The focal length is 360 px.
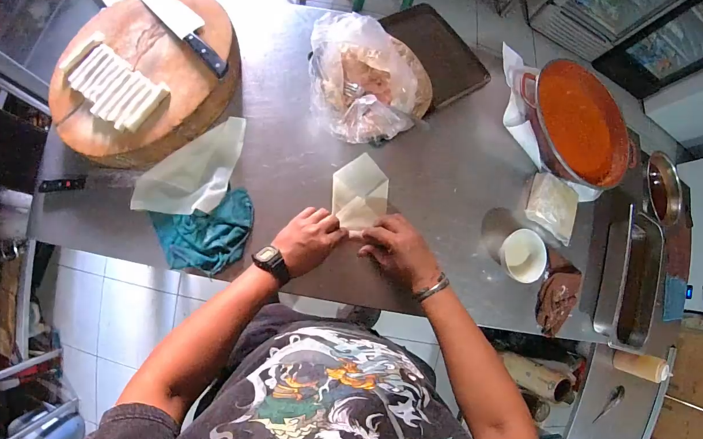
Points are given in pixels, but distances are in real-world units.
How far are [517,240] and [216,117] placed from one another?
584 millimetres

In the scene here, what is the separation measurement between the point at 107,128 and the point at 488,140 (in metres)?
0.714

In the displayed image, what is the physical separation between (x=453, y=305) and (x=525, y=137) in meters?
0.365

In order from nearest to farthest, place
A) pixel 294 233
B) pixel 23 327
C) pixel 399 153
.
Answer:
pixel 294 233 → pixel 399 153 → pixel 23 327

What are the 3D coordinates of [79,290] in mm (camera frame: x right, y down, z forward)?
(-1186, 274, 1193)

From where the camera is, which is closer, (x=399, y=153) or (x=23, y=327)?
(x=399, y=153)

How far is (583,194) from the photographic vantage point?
0.662 meters

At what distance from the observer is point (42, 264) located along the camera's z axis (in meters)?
1.135

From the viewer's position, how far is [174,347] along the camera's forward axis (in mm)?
360

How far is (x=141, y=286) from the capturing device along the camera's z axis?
4.042 ft

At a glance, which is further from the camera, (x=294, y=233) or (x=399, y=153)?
(x=399, y=153)

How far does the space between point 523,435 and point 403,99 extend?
0.542m

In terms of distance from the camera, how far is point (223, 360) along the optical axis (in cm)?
41.2

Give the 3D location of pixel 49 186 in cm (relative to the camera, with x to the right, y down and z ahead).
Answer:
(-60.8, -9.5, 53.1)

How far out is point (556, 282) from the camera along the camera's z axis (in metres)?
0.625

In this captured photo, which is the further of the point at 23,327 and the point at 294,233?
the point at 23,327

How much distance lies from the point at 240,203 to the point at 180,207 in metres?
0.107

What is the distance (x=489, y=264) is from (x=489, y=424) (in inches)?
12.91

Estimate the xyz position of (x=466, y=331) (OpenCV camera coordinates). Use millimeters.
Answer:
(165, 151, 463)

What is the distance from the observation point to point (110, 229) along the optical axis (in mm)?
554

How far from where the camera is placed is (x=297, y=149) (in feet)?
2.028

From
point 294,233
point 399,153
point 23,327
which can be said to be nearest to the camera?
point 294,233

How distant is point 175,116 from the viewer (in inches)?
20.26
